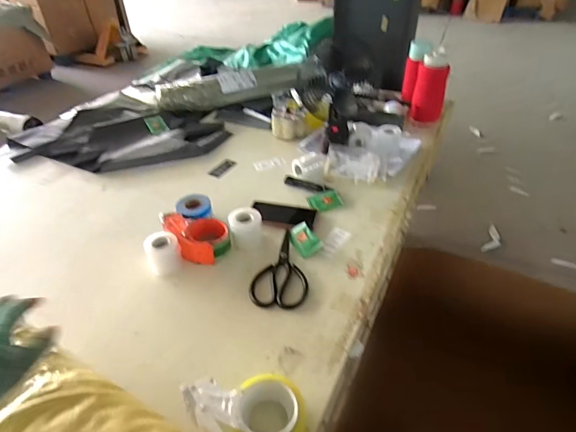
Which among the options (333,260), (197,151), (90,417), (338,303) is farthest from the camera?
(197,151)

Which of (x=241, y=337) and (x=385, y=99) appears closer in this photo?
(x=241, y=337)

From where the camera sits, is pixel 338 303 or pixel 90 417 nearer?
pixel 90 417

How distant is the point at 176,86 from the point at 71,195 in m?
0.608

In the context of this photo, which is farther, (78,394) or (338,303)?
(338,303)

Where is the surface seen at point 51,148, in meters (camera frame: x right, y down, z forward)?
(-0.698, -0.199, 1.144)

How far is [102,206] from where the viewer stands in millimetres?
969

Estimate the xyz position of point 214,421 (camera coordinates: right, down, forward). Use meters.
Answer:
(-0.097, 0.270, 0.509)

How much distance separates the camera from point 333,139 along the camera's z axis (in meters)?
1.136

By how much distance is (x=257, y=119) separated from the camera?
1361 millimetres

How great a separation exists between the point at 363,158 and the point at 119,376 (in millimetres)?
800

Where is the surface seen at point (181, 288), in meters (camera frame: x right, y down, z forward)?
(-0.213, 0.144, 0.774)

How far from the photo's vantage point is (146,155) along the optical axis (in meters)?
1.140

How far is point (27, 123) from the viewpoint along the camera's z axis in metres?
1.383

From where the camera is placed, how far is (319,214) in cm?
92.3

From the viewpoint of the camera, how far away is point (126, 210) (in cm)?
95.2

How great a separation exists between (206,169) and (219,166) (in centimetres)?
3.9

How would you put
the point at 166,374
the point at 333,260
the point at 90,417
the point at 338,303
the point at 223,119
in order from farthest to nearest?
the point at 223,119, the point at 333,260, the point at 338,303, the point at 166,374, the point at 90,417

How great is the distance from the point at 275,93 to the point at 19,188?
836 millimetres

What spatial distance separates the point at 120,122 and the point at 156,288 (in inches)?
27.35

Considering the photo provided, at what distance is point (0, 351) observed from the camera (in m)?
0.364

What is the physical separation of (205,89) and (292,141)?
44.4 centimetres

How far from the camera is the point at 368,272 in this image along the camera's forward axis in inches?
30.81
